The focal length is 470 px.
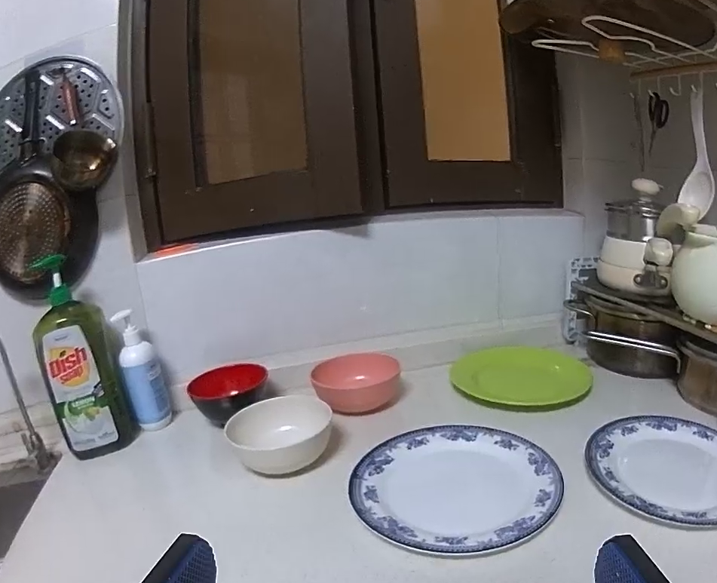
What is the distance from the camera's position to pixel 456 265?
2.496 feet

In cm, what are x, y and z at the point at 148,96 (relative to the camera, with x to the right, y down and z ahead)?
(-34.9, -34.2, 67.6)

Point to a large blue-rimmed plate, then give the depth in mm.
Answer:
(457,488), 433 mm

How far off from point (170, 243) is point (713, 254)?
0.793m

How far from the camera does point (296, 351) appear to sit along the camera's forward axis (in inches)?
28.98

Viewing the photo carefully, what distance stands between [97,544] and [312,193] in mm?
537

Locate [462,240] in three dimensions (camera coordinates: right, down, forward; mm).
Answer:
(168, -87, 753)

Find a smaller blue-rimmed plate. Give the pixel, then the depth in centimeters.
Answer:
(674, 469), 40.0 centimeters

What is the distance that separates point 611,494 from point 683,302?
314mm

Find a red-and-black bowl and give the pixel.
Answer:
(227, 392)

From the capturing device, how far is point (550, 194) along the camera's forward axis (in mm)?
838

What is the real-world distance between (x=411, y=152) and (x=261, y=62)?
11.65 inches

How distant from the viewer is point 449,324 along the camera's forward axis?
0.779 metres

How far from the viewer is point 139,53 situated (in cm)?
65.0

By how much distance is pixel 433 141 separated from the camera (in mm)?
791

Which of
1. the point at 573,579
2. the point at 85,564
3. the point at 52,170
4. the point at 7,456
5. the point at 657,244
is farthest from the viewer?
the point at 7,456

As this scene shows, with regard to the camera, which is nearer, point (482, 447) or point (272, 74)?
point (482, 447)

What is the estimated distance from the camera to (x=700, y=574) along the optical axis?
0.255 meters

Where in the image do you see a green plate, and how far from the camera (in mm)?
(521, 375), 685 mm

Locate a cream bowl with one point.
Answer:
(278,434)

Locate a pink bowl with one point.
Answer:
(355, 381)

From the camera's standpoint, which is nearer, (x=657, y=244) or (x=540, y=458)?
(x=540, y=458)

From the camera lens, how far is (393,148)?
76.9 cm
